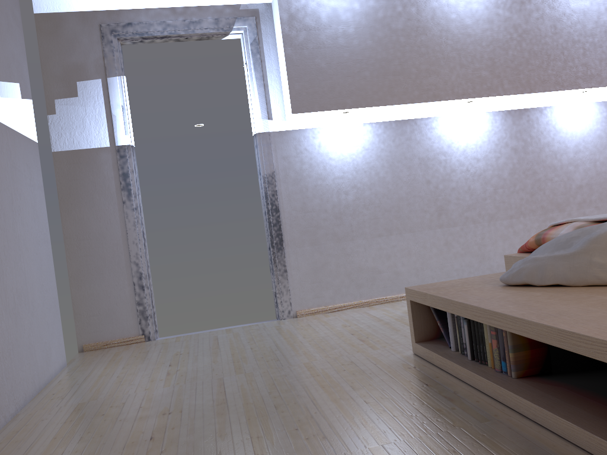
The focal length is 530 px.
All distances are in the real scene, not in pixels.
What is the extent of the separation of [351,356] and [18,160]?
1.94m

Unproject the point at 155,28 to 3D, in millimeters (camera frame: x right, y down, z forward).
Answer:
(-992, -1329, 3513)

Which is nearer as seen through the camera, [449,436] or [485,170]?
[449,436]

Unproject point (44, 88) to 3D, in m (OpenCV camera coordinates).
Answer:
(-1.67, -0.90, 3.39)

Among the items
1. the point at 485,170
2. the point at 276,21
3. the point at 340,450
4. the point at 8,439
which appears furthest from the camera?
the point at 485,170

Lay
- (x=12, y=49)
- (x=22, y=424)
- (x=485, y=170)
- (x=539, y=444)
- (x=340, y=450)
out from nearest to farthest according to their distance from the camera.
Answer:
1. (x=539, y=444)
2. (x=340, y=450)
3. (x=22, y=424)
4. (x=12, y=49)
5. (x=485, y=170)

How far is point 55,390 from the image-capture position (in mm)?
2549

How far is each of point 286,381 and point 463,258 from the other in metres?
2.16

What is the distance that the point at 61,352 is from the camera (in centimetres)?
301

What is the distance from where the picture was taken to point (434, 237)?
12.7 ft

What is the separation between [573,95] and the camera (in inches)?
160

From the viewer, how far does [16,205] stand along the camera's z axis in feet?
8.42

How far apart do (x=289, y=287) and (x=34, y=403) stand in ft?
5.73

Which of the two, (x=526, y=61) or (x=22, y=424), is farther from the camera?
(x=526, y=61)

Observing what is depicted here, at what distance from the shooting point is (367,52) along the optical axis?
356 cm

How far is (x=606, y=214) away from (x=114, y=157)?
9.42 feet

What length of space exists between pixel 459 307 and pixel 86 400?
5.41 feet

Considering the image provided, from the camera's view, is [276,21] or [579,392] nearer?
[579,392]

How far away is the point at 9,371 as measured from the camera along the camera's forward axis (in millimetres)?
2224

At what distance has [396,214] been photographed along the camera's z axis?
3823 mm

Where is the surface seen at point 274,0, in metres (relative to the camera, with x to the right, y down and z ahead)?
(-0.20, -1.54, 3.57)

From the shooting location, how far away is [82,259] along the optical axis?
342 cm

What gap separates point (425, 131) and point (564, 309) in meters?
2.50
